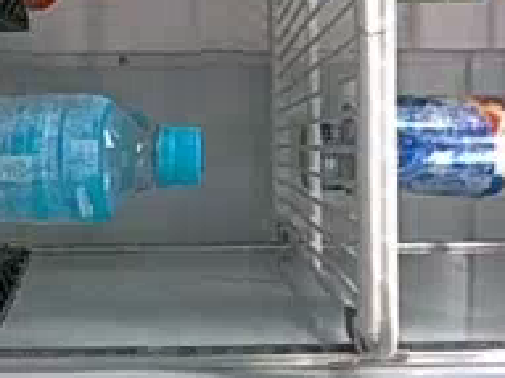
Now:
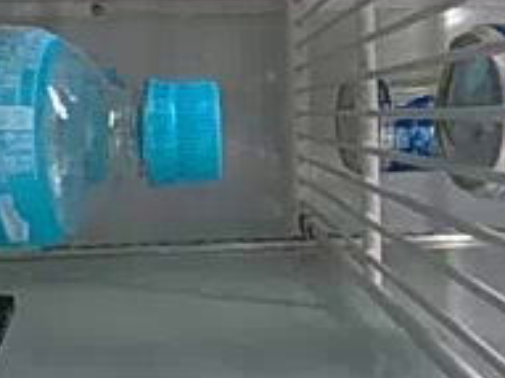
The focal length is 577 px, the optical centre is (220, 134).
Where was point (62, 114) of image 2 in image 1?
[111, 145]
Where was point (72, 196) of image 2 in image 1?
[115, 191]
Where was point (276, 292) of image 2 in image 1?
[250, 275]
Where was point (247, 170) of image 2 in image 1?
[239, 189]
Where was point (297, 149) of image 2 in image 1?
[277, 173]
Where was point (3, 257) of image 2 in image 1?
[54, 253]
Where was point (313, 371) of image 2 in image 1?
[261, 314]
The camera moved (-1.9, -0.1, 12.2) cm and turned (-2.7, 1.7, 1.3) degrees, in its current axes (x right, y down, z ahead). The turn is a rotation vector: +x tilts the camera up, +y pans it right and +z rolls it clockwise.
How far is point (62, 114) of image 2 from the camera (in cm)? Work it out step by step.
Same point in image 1: (111, 145)
Lens distortion: small
Corrected for the turn = (111, 145) rotated by (2.7, -1.7, -1.3) degrees = (93, 120)
Shift in x = 93 − 62 = 31 px
Pixels from centre = 93 − 220 = -127 px
Depth = (focal length × move right − pixels from centre × move ahead) / shift = (577 × (-1.9) − (-127) × 12.2) / 31 = (-1096.3 − (-1549.4)) / 31 = 453.1 / 31 = 14.6 cm
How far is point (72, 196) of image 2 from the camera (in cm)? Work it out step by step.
Same point in image 1: (115, 191)
Lens distortion: small
Corrected for the turn = (115, 191) rotated by (2.7, -1.7, -1.3) degrees = (99, 166)
Shift in y = 166 − 196 = -30 px
Pixels from centre = 166 − 134 = 32 px
Depth = (focal length × move down − pixels from centre × move ahead) / shift = (577 × (-0.1) − 32 × 12.2) / (-30) = (-57.7 − 390.4) / (-30) = -448.1 / (-30) = 14.9 cm
